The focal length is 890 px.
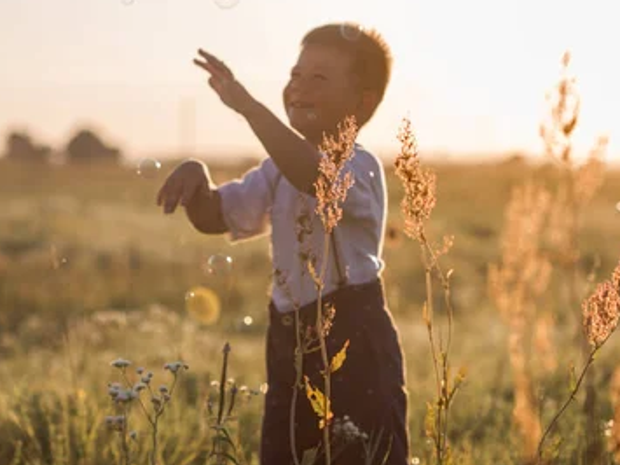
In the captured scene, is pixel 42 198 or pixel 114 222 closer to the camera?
pixel 114 222

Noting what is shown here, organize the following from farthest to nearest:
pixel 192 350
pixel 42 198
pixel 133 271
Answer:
pixel 42 198 → pixel 133 271 → pixel 192 350

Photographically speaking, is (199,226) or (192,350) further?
(192,350)

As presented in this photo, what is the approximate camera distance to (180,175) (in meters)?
3.50

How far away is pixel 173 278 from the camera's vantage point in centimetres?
1703

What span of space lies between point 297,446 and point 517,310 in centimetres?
108

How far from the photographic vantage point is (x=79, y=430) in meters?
4.33

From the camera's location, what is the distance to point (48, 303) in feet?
46.5

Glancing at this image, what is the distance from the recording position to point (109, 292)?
14914mm

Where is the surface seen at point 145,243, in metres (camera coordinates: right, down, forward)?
(-4.55, 0.31, 24.88)

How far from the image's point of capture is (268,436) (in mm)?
3572

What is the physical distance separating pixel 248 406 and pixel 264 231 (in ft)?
5.54

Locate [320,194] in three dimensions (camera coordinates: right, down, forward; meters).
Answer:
(0.03, -0.10, 2.27)

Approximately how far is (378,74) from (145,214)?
36.8 metres

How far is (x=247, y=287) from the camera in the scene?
1589cm

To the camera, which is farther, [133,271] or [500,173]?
[500,173]

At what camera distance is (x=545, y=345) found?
2607 millimetres

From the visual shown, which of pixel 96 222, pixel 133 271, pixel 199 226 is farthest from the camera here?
pixel 96 222

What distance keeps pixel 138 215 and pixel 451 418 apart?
33678 millimetres

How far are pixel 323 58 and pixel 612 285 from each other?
1.72m

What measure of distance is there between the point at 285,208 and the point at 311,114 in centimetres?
42

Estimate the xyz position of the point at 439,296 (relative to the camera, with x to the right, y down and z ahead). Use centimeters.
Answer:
(215, 106, 1477)

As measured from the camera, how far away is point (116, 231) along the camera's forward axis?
29193mm
